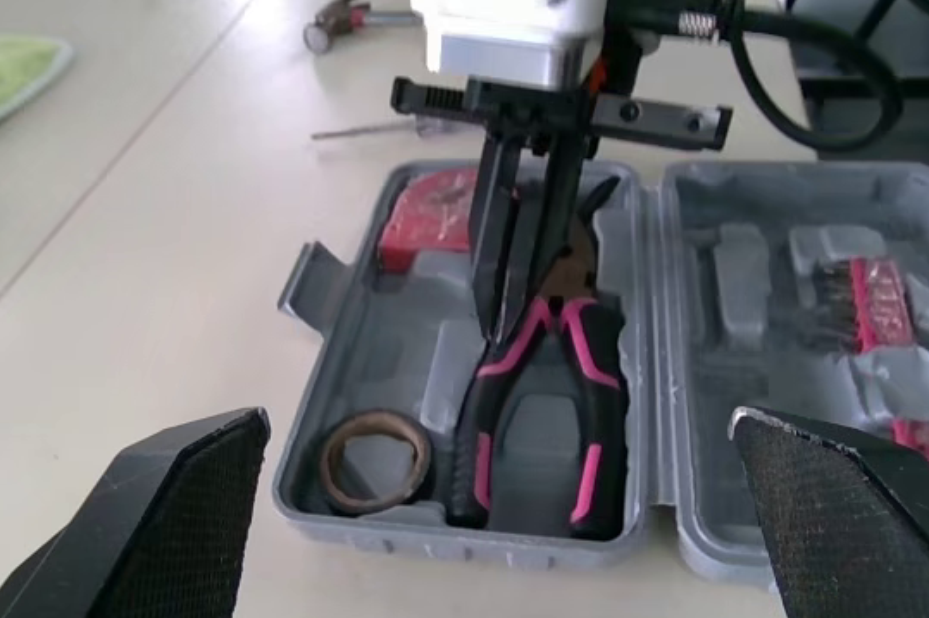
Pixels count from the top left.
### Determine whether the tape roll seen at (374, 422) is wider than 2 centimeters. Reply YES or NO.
YES

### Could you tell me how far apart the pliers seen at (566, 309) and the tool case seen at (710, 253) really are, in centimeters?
roughly 7.1 centimeters

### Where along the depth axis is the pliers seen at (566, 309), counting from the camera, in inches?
roughly 10.2 inches

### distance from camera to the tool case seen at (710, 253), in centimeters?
roughly 27.9 centimeters

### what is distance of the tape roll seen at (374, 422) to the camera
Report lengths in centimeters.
roughly 24.3 centimeters

